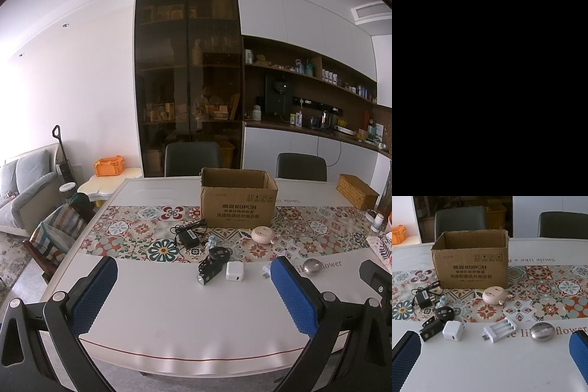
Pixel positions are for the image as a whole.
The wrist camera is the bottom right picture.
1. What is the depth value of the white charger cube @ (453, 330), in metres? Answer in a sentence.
From the viewpoint of this photo, the white charger cube @ (453, 330) is 0.434 meters away.
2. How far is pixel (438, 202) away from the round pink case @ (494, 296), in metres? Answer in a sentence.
Taking depth into account, pixel (438, 202) and the round pink case @ (494, 296) are 1.270 meters apart.
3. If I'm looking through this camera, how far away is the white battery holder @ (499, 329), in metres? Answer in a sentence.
In this image, the depth of the white battery holder @ (499, 329) is roughly 0.456 meters.
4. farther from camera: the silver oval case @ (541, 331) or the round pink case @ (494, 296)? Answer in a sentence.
Measured from the camera, the farther of the silver oval case @ (541, 331) and the round pink case @ (494, 296) is the round pink case.
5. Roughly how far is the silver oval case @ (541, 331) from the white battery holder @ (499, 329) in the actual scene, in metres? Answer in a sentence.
The real-world distance between the silver oval case @ (541, 331) and the white battery holder @ (499, 329) is approximately 0.108 meters.
